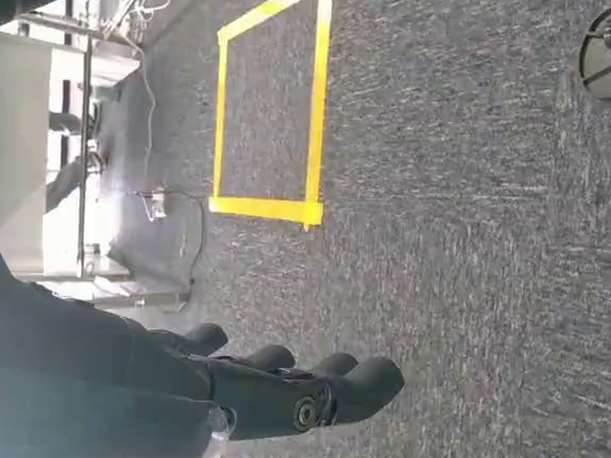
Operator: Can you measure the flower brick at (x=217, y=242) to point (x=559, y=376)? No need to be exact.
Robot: I can't spot any flower brick.
